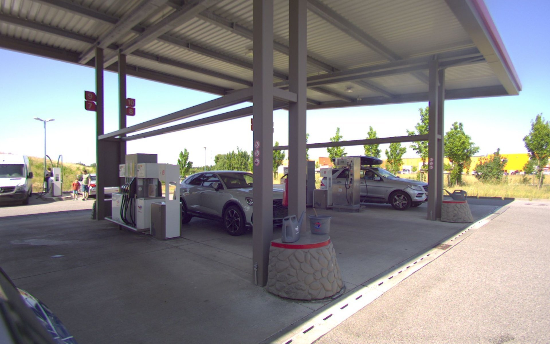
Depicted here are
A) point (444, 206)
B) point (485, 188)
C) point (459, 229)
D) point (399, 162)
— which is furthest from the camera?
point (399, 162)

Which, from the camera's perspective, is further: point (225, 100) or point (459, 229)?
point (459, 229)

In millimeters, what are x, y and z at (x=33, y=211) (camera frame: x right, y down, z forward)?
(-10292, 1712, 12383)

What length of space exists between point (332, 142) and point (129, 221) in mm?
27128

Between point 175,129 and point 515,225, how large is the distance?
364 inches

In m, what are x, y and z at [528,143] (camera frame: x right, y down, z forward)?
(20.15, -2.12, 22.35)

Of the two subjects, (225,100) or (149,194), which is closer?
(225,100)

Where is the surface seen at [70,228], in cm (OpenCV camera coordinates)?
(-578, 160, 823)

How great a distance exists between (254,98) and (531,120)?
28.4 metres

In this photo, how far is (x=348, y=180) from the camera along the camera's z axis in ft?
41.2

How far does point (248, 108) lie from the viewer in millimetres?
4877

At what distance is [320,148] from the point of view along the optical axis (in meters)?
12.5

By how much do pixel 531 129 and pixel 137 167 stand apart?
95.0ft

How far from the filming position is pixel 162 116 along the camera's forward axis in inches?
226

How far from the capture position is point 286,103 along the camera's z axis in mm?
4218

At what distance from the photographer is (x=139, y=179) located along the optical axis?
23.8ft

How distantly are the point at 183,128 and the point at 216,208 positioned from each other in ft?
6.83

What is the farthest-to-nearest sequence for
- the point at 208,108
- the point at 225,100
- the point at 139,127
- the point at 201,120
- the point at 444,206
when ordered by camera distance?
the point at 444,206
the point at 139,127
the point at 201,120
the point at 208,108
the point at 225,100

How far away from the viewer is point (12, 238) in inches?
272

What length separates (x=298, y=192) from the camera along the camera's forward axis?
4082 millimetres

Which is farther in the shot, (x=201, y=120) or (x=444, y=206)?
(x=444, y=206)

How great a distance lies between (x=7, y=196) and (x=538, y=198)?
84.9 feet

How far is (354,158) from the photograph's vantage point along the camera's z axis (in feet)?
34.7
